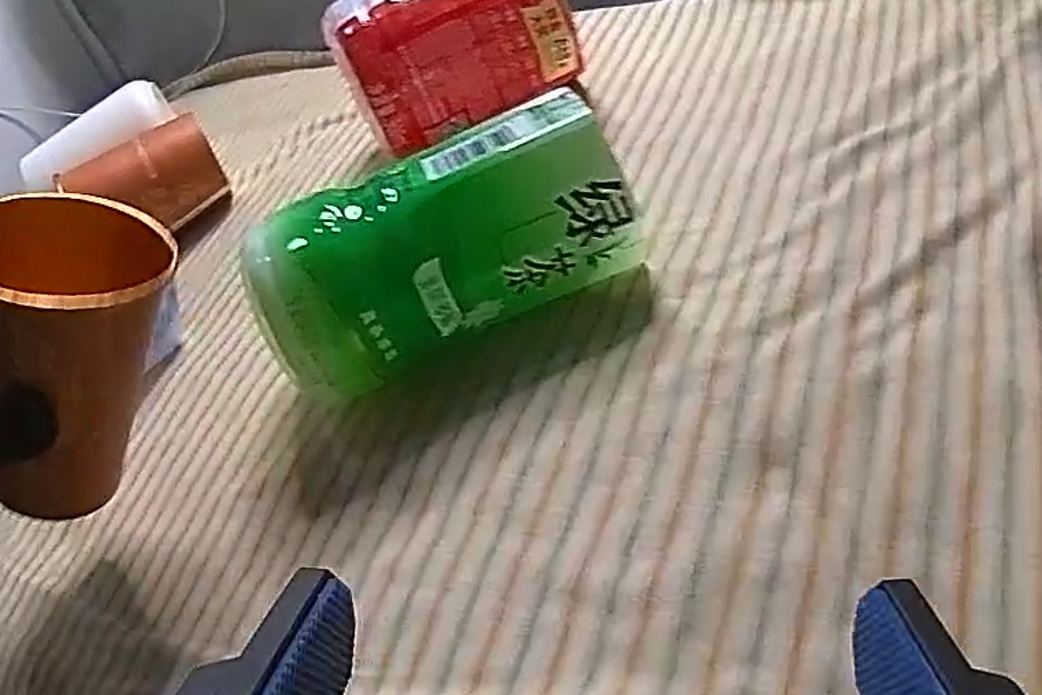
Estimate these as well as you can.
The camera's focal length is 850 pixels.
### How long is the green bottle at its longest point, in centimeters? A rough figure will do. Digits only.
11

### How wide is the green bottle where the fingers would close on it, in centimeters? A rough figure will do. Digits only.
6

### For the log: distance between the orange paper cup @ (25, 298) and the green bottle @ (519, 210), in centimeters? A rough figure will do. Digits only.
14

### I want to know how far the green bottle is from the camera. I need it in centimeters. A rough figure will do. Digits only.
24

